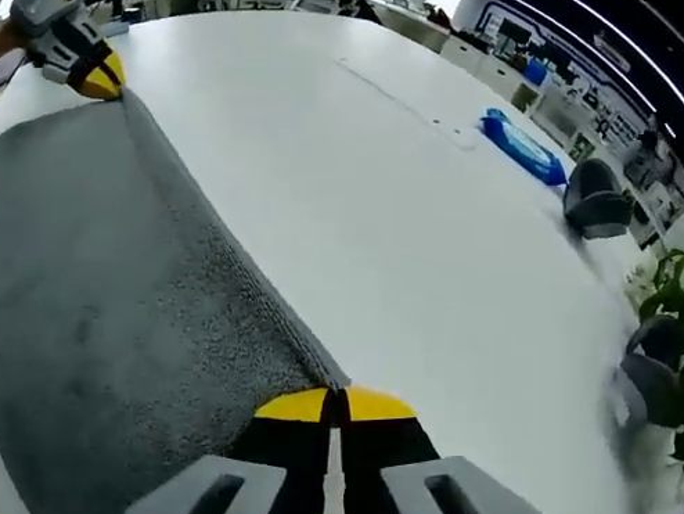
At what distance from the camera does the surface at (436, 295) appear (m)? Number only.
0.187

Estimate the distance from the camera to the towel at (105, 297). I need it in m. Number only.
0.101

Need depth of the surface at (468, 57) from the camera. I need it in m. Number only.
1.947

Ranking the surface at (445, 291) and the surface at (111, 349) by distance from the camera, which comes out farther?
surface at (445, 291)

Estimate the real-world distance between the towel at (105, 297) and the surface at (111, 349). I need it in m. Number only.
0.026

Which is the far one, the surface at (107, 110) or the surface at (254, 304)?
surface at (107, 110)

